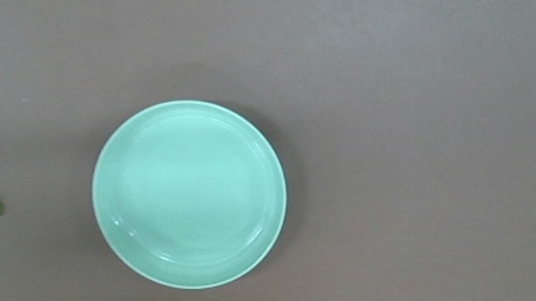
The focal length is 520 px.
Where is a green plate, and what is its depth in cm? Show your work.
Pixel: (189, 181)
Edges: (93, 195), (285, 195)
Apparent span = 285 - 93 = 192 px
Actual span ≈ 19.7 cm
Depth = focal length · actual span / apparent span = 520 · 19.7 / 192 = 53.4 cm
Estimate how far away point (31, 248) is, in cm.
56.6
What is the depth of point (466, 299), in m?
0.564
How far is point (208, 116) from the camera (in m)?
0.527
